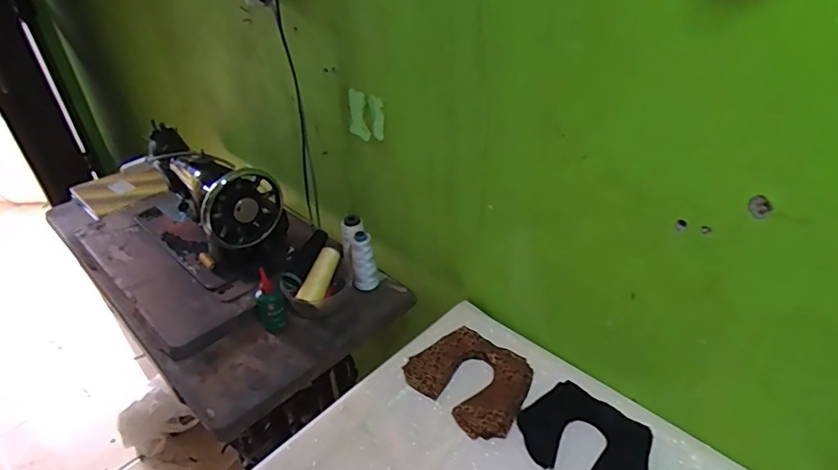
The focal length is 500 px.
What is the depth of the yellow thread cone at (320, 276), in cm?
86.7
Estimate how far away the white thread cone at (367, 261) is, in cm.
89.1
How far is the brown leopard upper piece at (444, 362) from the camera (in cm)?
73.1
